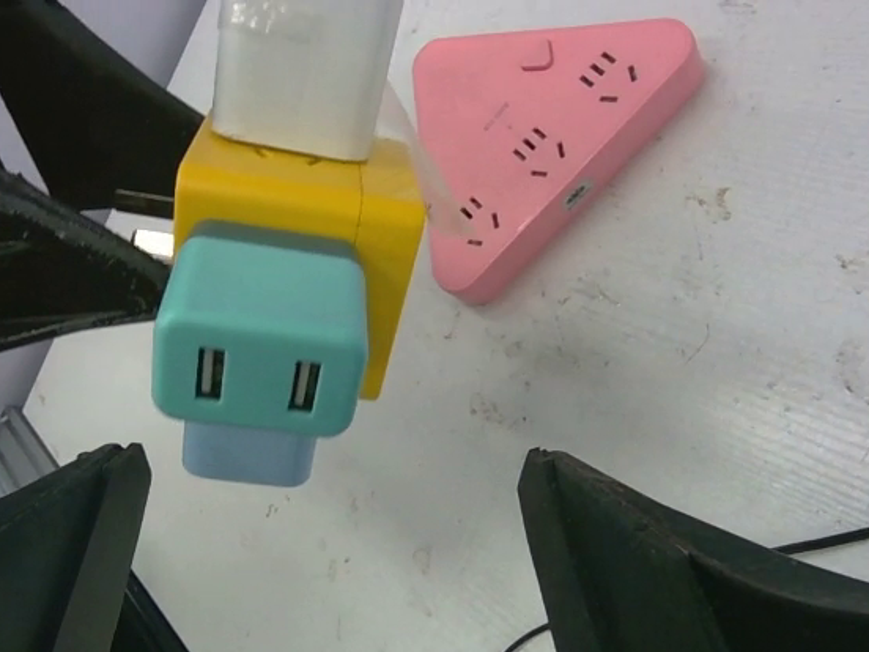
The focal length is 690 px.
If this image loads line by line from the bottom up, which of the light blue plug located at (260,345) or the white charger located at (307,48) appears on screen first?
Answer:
the light blue plug
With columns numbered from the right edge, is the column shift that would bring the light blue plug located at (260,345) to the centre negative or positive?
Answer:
negative
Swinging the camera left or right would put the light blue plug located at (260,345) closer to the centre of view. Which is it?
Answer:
left
